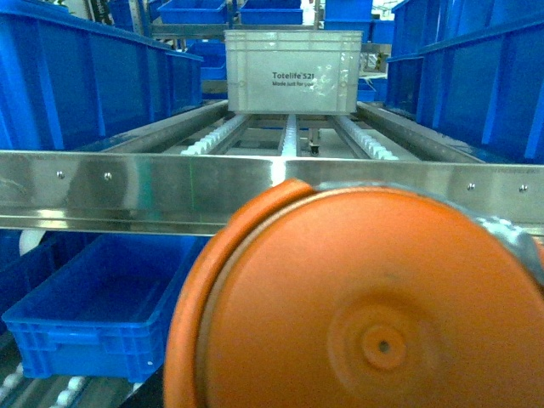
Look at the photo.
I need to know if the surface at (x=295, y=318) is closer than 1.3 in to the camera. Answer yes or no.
no
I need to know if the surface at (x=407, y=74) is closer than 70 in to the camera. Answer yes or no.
yes
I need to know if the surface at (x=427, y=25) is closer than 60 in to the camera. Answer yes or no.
yes
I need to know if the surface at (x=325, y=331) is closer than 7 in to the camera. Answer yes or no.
yes
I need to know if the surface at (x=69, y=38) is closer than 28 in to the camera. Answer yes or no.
yes
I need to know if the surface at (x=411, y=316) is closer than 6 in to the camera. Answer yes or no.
yes
